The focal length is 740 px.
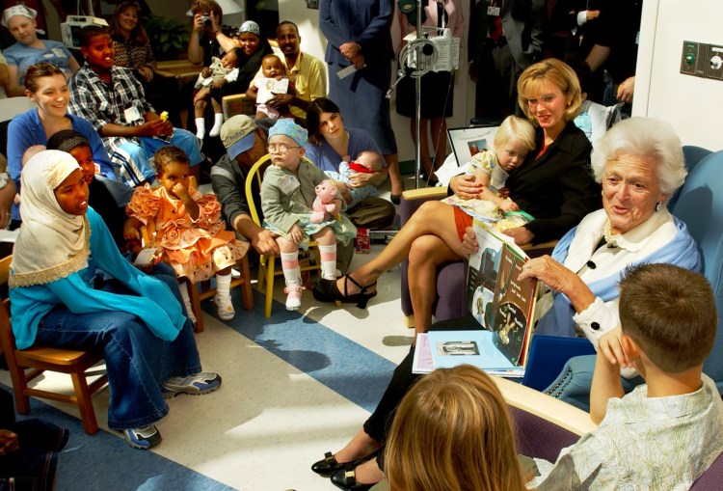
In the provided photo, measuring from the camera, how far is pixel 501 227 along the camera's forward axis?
326cm

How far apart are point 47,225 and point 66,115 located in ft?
4.84

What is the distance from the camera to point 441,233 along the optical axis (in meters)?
3.38

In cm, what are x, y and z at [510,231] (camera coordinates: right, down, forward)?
(64, -6, 315)

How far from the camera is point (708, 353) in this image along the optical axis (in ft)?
5.18

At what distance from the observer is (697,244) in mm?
2582

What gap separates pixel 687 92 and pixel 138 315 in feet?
7.98

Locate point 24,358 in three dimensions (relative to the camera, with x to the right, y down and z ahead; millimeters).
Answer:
(-1374, 460, 3014)

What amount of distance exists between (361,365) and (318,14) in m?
3.31

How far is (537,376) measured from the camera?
7.59ft

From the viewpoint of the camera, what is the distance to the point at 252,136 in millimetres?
4191

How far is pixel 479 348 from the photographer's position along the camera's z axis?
2645mm

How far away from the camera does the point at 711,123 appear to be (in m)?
2.97

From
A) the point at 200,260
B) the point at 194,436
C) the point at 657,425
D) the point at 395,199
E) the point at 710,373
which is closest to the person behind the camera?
the point at 657,425

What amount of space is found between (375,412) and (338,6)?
367 centimetres

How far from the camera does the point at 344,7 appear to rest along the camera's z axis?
5.45 metres

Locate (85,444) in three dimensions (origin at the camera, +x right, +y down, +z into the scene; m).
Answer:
(-1.13, 0.81, 3.03)

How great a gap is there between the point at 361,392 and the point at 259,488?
28.7 inches

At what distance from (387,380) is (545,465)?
5.29 feet

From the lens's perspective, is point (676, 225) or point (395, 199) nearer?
point (676, 225)

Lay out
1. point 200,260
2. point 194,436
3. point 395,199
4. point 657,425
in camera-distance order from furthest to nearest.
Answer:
1. point 395,199
2. point 200,260
3. point 194,436
4. point 657,425

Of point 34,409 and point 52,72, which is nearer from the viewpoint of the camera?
point 34,409

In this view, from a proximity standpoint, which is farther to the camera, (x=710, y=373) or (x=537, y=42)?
(x=537, y=42)
